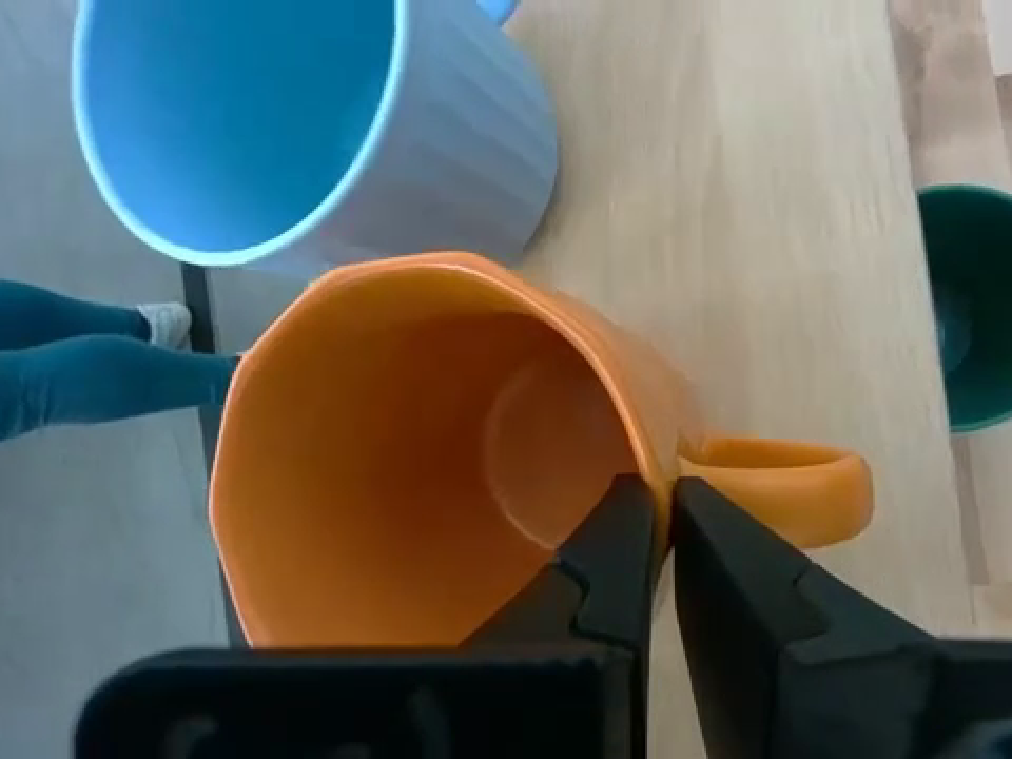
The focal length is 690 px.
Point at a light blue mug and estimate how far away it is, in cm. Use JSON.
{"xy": [321, 135], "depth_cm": 20.3}
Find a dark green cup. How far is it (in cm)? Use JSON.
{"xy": [1004, 266], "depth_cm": 24.6}
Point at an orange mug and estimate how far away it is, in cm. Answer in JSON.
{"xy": [448, 403], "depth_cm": 16.4}
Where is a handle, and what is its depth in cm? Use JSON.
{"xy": [798, 483], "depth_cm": 11.7}
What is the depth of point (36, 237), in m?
1.605
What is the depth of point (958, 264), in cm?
27.1
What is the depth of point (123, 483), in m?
1.613
